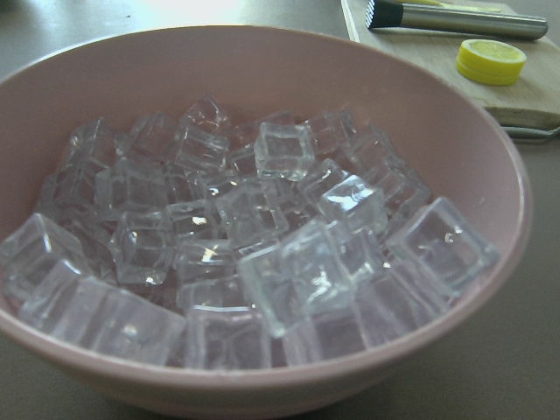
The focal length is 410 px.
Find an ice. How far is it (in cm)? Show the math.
Pixel: (284, 155)
Opposite edges: (254, 149), (313, 154)
Size in pixels = sqrt((313 - 254)**2 + (154 - 149)**2) = 59 px
Real size ~ 3.1 cm
Depth = focal length * real size / size in pixels = 410 * 3.1 / 59 = 21.5 cm
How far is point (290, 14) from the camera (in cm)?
53.6
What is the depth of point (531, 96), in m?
0.363
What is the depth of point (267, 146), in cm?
21.1
